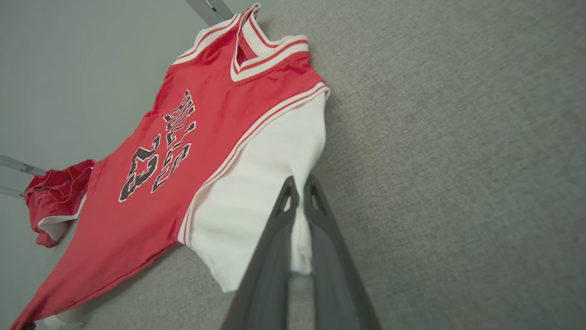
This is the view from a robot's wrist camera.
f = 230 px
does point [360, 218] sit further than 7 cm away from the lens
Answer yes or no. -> Yes.
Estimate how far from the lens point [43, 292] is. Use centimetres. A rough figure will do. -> The camera is 23 cm from point [43, 292].
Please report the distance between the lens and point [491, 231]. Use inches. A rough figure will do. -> Close to 4 in.
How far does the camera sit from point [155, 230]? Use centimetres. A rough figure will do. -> Approximately 19 cm.
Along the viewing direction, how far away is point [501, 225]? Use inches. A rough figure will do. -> Roughly 4 in from the viewpoint.
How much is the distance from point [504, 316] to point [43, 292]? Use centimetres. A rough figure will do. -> Estimated: 40 cm.
